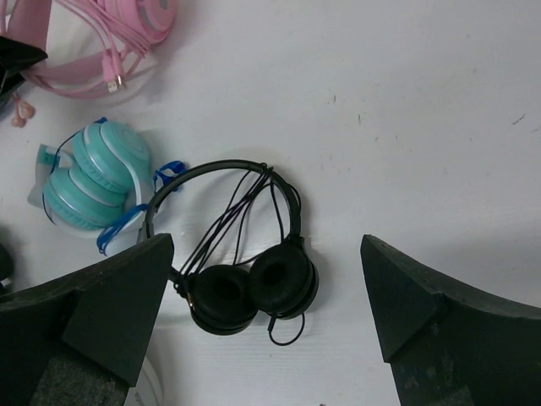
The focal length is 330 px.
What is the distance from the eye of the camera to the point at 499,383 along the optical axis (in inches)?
2.40

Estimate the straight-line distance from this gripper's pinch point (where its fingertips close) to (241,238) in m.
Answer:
0.228

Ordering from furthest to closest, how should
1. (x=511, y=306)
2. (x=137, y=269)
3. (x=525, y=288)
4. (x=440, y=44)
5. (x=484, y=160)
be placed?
(x=440, y=44), (x=484, y=160), (x=525, y=288), (x=137, y=269), (x=511, y=306)

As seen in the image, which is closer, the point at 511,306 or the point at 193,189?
the point at 511,306

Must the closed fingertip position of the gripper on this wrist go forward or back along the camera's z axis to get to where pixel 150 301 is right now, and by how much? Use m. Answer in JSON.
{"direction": "back", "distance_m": 0.024}

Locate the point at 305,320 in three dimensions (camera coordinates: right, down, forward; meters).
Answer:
(0.028, 0.124, 0.340)

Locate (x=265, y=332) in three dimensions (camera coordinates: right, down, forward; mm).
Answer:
(-13, 140, 350)

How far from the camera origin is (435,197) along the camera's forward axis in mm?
324

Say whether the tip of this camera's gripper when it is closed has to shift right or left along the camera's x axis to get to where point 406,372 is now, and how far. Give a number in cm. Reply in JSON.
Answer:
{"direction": "right", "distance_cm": 4.4}

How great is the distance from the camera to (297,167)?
0.369 meters

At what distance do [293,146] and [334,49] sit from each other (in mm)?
122

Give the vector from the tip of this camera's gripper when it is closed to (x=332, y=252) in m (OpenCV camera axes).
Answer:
(0.062, 0.035, 0.194)

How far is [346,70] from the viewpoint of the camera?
37.1 centimetres

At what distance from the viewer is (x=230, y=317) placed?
0.993 ft

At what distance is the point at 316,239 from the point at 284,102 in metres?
0.162

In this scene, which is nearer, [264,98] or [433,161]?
[433,161]

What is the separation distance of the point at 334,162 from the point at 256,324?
0.630 ft

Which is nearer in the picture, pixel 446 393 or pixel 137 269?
pixel 446 393

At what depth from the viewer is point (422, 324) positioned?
0.087 metres

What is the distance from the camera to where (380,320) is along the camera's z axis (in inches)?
4.80

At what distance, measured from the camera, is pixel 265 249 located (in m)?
0.364

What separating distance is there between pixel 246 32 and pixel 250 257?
0.916ft

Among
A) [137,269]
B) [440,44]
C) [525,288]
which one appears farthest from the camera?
[440,44]

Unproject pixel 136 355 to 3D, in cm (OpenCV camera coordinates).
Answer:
(-4.9, 5.4, 11.4)

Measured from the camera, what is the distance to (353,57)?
37.1cm

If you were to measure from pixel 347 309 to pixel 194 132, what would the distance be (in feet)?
0.892

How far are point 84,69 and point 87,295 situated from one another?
45.8 cm
